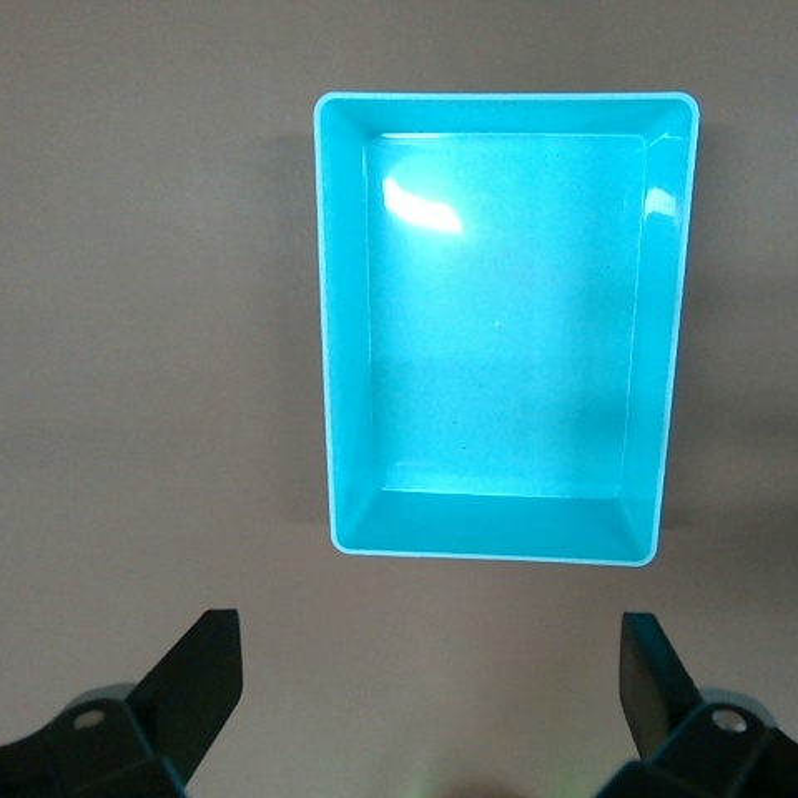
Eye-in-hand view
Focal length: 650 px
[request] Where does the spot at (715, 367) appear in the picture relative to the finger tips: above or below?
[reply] The spot at (715, 367) appears above the finger tips in the picture.
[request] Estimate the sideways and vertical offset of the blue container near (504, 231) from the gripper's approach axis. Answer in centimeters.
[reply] You'd move 3.7 cm right and 17.0 cm up.
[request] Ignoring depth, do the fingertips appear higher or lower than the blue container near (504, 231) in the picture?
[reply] In the picture, the fingertips appear lower than the blue container near (504, 231).
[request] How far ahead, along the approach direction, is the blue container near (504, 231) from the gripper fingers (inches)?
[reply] I'd say 14.4 in.
